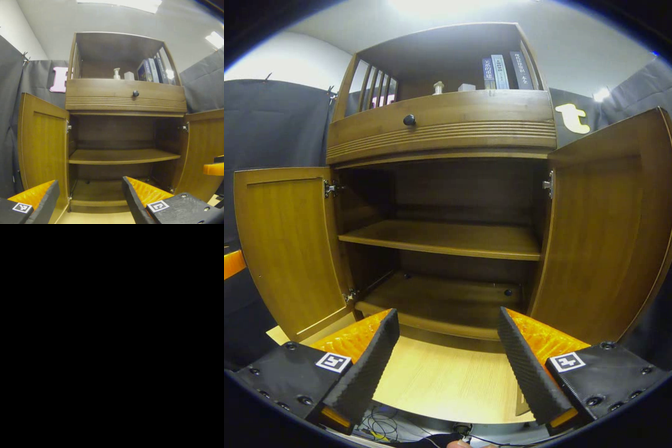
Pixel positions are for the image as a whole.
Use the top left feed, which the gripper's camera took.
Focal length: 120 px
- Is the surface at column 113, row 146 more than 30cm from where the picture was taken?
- Yep
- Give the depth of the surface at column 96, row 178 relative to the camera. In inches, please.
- Approximately 21.1in
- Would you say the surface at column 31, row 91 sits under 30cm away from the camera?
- Nope
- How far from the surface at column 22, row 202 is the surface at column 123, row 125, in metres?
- Approximately 0.581m
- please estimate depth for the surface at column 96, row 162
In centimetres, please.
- Approximately 34.6cm
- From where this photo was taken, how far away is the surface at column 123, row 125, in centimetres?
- Approximately 62.0cm
